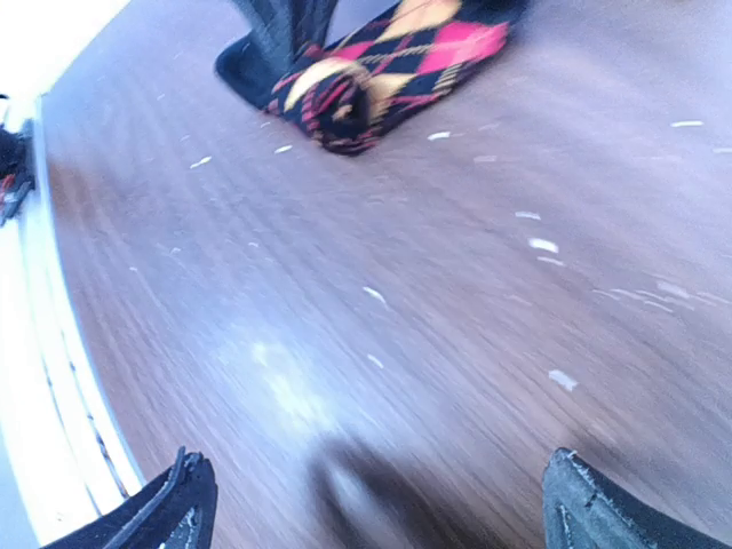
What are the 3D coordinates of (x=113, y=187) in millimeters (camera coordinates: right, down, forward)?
(-173, -57, 217)

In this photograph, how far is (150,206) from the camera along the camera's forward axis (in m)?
0.194

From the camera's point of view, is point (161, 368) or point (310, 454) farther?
point (161, 368)

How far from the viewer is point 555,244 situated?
4.78 inches

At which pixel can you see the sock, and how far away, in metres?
(384, 62), 0.163 metres

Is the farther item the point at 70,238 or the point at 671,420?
the point at 70,238

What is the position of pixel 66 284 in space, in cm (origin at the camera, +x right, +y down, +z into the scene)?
(-20.3, 0.8, 20.3)

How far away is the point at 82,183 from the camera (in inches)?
9.36

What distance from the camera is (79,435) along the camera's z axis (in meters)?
0.159

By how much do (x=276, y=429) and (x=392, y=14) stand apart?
0.203 meters

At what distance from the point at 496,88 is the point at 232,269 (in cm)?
13.8

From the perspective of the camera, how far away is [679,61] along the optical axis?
12.6 cm

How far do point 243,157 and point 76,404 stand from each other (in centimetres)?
16.8

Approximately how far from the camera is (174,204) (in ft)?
0.614

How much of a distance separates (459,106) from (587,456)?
0.141 meters

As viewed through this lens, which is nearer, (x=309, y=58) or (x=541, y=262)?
(x=541, y=262)

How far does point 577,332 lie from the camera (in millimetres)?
110

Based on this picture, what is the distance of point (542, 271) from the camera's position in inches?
4.72
